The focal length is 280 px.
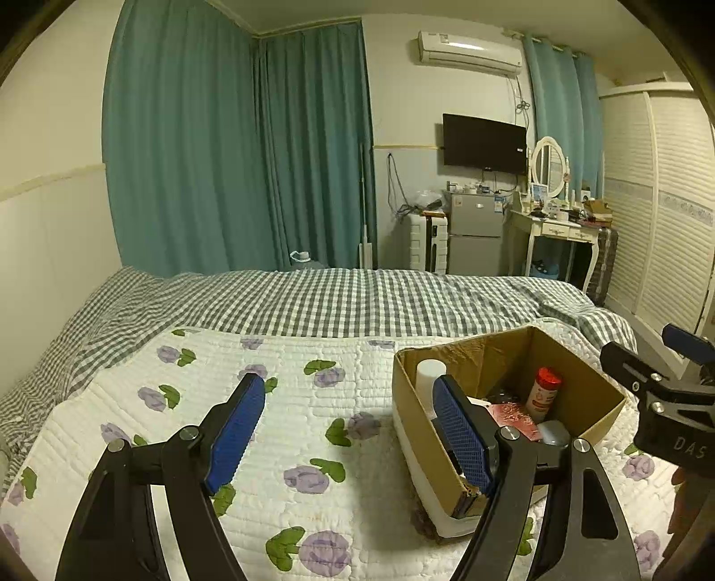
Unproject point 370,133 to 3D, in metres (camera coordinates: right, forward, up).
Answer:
(0.190, 1.880, 1.378)

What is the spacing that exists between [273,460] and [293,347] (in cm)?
21.5

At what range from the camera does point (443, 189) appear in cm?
195.6

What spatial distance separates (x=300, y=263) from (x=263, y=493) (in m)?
1.577

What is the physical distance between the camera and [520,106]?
1492 mm

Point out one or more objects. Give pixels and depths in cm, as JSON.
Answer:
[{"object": "floral quilt", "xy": [291, 380], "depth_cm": 40.2}]

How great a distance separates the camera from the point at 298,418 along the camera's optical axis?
0.342 metres

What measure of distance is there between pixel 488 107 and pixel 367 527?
2531mm

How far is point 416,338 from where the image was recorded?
1.494 feet

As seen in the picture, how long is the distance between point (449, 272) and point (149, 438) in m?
1.976

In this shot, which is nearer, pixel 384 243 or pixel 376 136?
pixel 376 136

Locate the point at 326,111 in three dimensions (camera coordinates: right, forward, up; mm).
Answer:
(-163, 1836, 1590)

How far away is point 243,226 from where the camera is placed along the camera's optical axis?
5.981 feet

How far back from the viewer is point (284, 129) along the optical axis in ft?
6.391

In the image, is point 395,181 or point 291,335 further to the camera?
point 395,181

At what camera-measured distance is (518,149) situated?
1.626m

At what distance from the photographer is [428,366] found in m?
0.283

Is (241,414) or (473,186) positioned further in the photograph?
(473,186)
